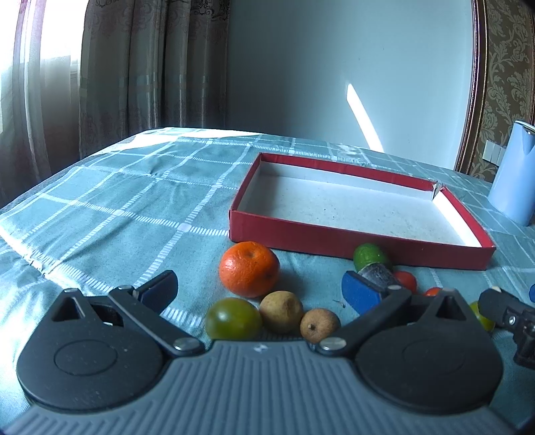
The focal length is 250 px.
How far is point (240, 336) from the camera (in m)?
0.128
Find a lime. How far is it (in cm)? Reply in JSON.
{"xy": [233, 318], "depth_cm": 13.2}
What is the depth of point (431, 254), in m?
0.207
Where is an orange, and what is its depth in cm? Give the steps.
Location: (249, 266)
Endpoints: (223, 254), (274, 284)
Size in the image = √((274 − 223)² + (284 − 254)²) = 59 px
Physical size ≈ 4.3 cm
Distance from the camera = focal length × physical size ÷ size in the image = 250 × 4.3 ÷ 59 = 18.2 cm
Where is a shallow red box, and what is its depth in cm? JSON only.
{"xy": [300, 204], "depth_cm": 31.3}
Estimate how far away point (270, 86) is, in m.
1.169
